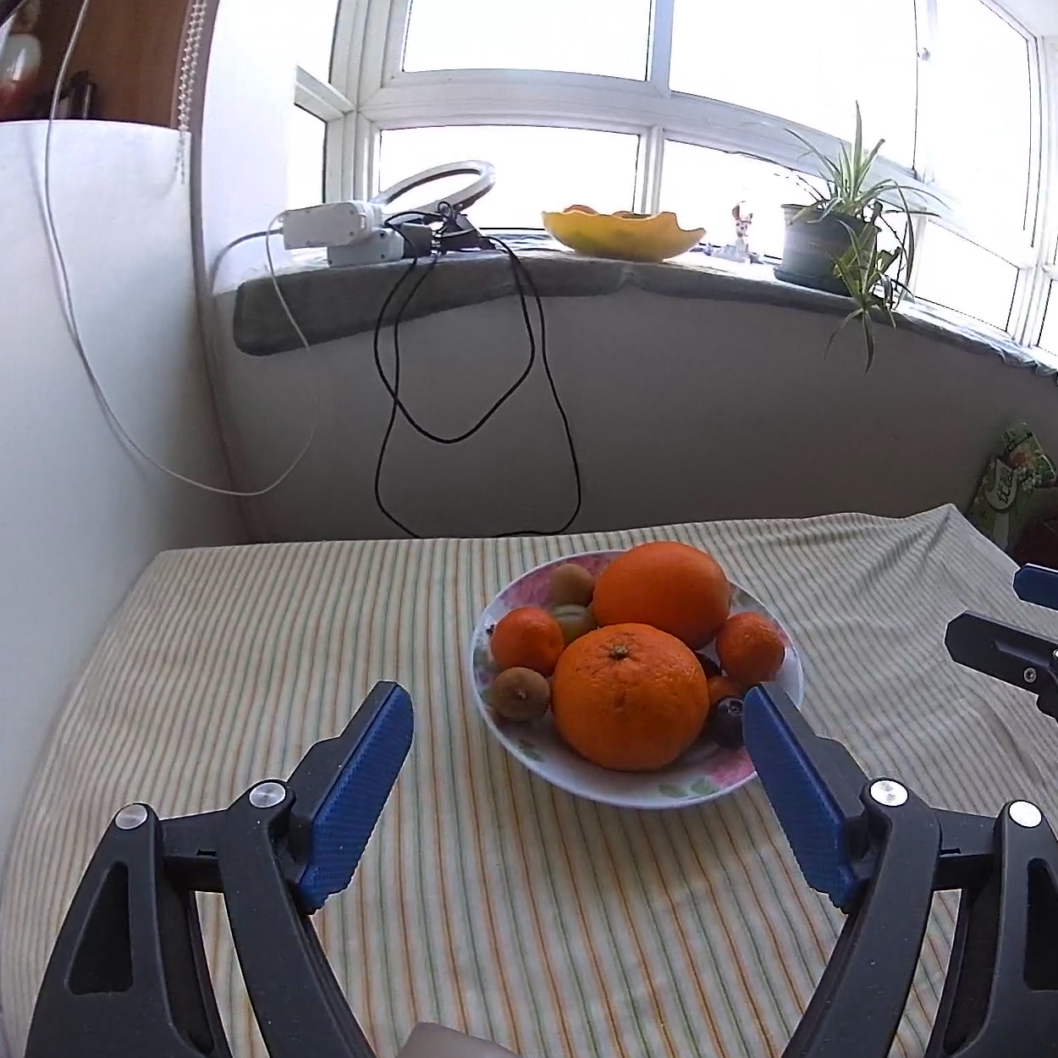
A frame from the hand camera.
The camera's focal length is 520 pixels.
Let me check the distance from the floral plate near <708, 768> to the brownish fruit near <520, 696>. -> About 9.4 centimeters, straight-line.
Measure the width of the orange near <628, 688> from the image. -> The orange near <628, 688>: about 6.9 centimeters.
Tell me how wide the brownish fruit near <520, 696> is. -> Approximately 2.8 centimeters.
